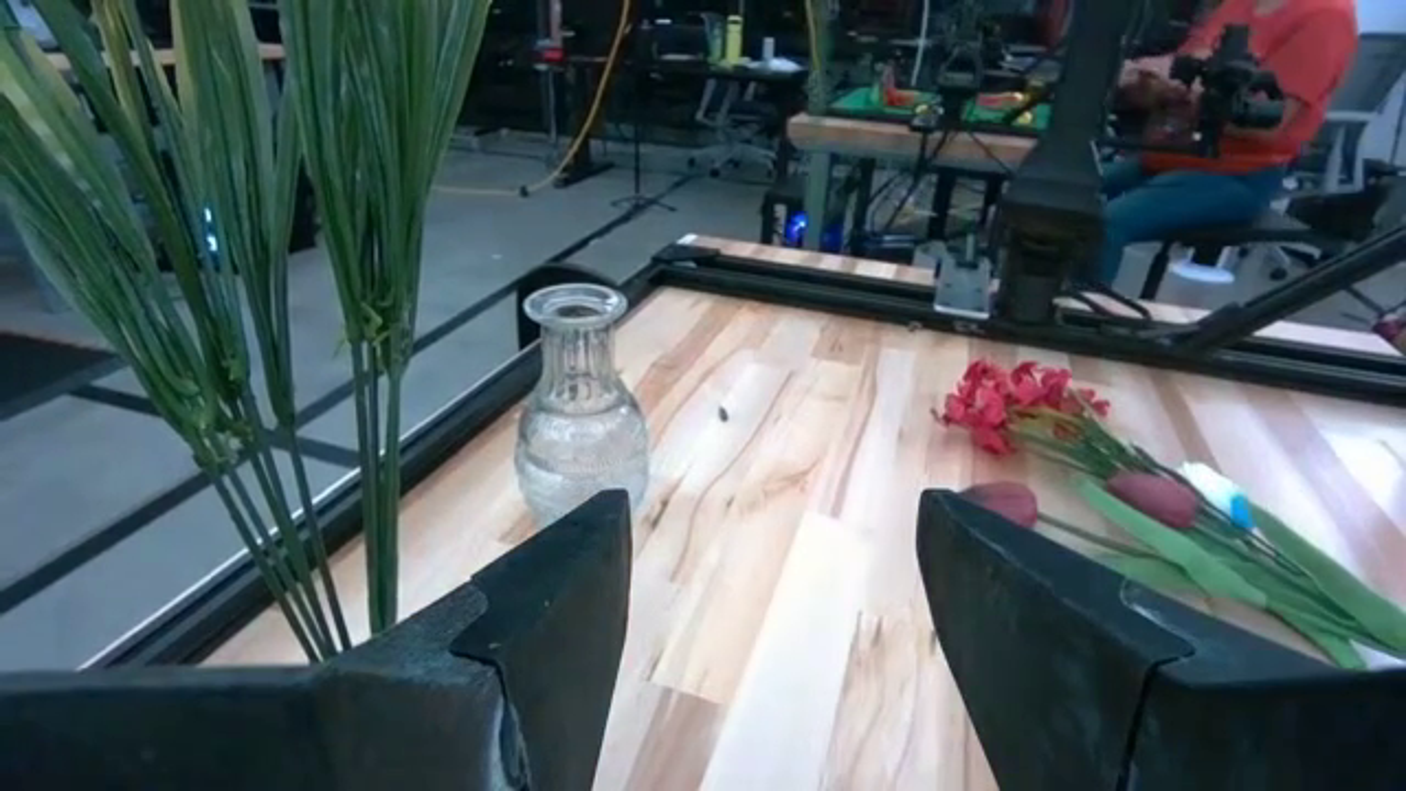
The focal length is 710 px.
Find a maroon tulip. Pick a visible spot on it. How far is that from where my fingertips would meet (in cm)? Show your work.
Where the fingertips would meet: at (776, 526), depth: about 11.0 cm
Maroon tulip: at (1002, 491), depth: about 42.9 cm
Forward = object depth - fingertip depth = 42.9 - 11.0 = 31.9 cm
Right of the fingertips: about 16.7 cm
Down from the fingertips: about 3.5 cm
Distance = sqrt(forward^2 + right^2 + down^2) = sqrt(31.9^2 + 16.7^2 + 3.5^2) = 36.2 cm
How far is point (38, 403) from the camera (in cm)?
201.8
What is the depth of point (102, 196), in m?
0.139
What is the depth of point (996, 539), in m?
0.085
